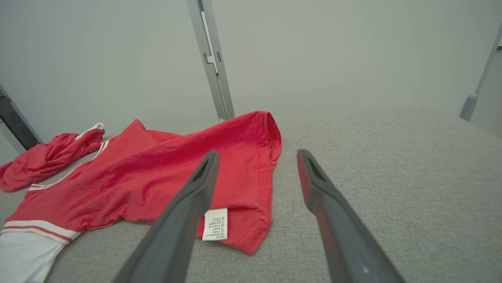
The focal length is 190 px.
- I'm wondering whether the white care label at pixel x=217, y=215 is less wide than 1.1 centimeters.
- Nope
